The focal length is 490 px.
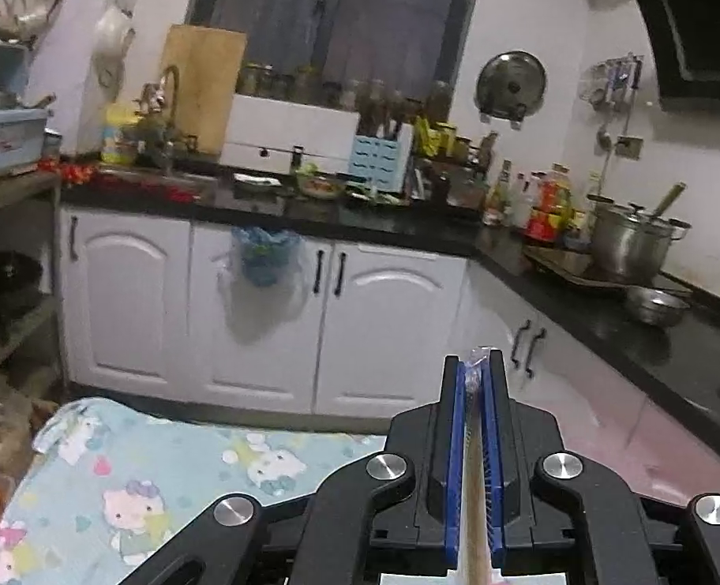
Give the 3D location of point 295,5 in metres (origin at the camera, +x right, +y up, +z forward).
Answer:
(-0.321, 1.165, 1.758)

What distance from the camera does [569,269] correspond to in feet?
3.549

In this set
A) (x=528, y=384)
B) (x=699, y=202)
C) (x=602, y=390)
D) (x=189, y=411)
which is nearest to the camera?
(x=602, y=390)

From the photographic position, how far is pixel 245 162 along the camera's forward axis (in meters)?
1.795

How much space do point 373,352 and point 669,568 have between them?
57.41 inches

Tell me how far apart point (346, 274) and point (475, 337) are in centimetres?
41.1

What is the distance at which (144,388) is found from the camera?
1.453 m

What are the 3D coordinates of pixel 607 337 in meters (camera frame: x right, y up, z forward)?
(0.440, -0.087, 0.793)

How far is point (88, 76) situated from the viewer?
1.364 meters

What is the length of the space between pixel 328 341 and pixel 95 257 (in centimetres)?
75.9

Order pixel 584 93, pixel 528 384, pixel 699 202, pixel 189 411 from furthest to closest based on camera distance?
pixel 584 93 > pixel 189 411 > pixel 699 202 > pixel 528 384

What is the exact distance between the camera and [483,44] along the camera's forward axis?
68.57 inches

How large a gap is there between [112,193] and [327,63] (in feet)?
3.379

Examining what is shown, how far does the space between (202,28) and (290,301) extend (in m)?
1.091

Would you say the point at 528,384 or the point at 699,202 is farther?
the point at 699,202

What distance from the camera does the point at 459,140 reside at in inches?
70.31

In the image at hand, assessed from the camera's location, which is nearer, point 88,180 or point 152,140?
point 88,180

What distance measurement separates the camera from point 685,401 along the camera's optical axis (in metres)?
0.571

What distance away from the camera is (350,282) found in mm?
1419

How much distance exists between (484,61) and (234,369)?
1490 millimetres

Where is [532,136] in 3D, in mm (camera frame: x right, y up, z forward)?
(708, 654, 1873)

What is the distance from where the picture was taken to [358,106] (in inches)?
71.50
